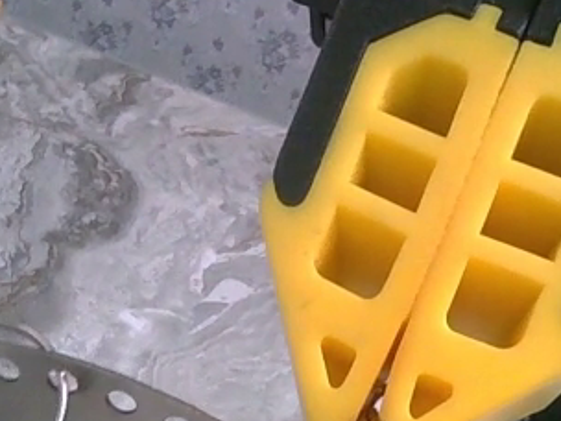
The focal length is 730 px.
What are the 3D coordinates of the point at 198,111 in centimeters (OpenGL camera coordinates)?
(-7.0, 8.6, -64.2)

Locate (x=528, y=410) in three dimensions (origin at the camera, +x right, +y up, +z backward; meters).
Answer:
(0.035, -0.028, -0.098)

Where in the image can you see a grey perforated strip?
(139, 416)

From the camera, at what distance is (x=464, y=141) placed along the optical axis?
9.5 cm

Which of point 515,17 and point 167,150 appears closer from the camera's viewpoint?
point 515,17

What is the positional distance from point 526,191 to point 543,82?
15 mm

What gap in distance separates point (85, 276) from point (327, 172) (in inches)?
14.98

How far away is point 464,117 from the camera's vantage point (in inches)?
3.76

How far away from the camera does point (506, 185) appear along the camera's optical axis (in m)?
0.093

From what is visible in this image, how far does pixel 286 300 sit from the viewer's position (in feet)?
0.320

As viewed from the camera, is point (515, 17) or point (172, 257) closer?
point (515, 17)

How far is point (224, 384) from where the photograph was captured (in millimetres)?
420

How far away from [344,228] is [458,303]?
0.019 m

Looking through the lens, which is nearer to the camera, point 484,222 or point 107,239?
point 484,222

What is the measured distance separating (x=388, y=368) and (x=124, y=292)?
0.375 m

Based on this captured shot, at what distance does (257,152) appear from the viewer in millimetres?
622

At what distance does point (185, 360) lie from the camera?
42.5 centimetres

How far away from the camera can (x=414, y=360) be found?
3.64 inches
